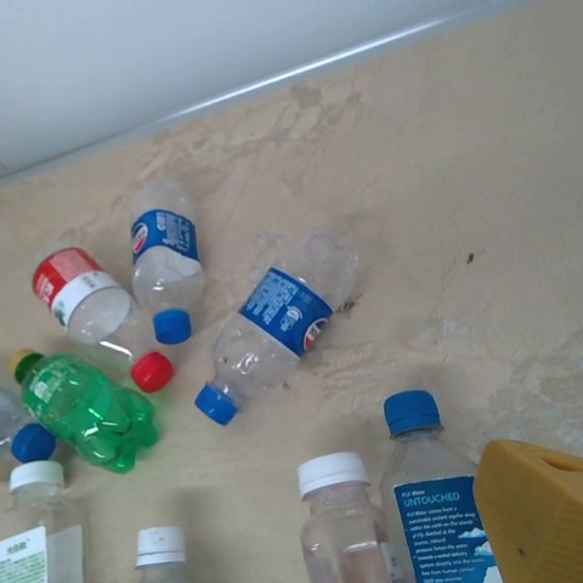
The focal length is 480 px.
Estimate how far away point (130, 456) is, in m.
0.356
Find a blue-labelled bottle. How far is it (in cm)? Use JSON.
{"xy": [437, 537], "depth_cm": 22.8}
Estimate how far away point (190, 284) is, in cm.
40.8
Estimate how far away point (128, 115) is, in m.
0.682
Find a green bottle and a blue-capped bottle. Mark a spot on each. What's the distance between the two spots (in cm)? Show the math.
Green bottle: pixel (90, 412), depth ≈ 35.3 cm
Blue-capped bottle: pixel (278, 322), depth ≈ 32.5 cm
Difference in the image plane ≈ 15.3 cm
Depth difference = 35.3 − 32.5 = 2.8 cm
Total distance = √(difference in the image plane² + depth difference²) = √(15.3² + 2.8²) = 15.6 cm
